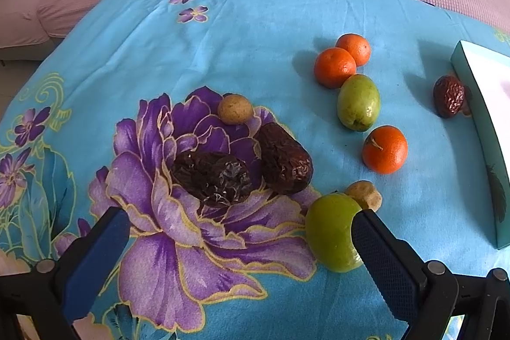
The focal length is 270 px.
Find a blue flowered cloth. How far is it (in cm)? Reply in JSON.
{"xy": [213, 298], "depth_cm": 14.1}
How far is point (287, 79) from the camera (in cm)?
24.0
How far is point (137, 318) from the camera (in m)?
0.133
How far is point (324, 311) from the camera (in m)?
0.130
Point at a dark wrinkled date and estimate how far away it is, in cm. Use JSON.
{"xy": [217, 178], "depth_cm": 15.9}
